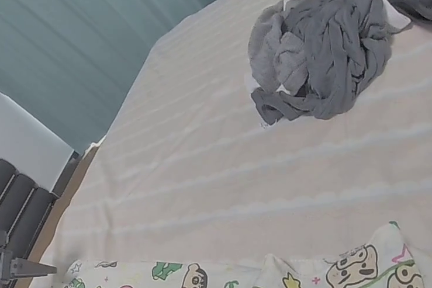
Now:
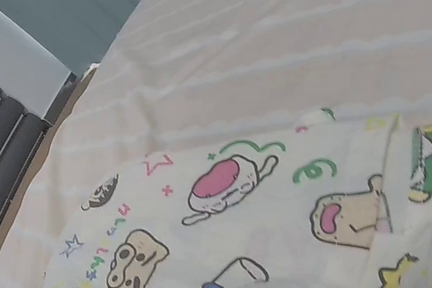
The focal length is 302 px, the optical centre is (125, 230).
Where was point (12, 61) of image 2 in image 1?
[23, 143]
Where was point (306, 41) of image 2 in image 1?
[182, 176]
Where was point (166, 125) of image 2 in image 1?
[116, 224]
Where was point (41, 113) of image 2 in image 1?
[49, 187]
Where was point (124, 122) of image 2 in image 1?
[97, 219]
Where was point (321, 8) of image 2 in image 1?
[196, 150]
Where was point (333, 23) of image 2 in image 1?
[197, 163]
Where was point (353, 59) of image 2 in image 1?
[196, 189]
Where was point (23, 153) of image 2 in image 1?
[34, 222]
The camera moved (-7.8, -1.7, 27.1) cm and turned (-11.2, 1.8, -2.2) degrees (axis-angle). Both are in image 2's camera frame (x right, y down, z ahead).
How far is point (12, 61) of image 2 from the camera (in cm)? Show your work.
In image 1: (23, 143)
Lens distortion: too large to triangulate
Depth by eye ≈ 179.8 cm
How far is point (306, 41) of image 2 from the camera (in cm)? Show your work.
In image 1: (182, 176)
Lens distortion: too large to triangulate
Depth by eye ≈ 22.8 cm
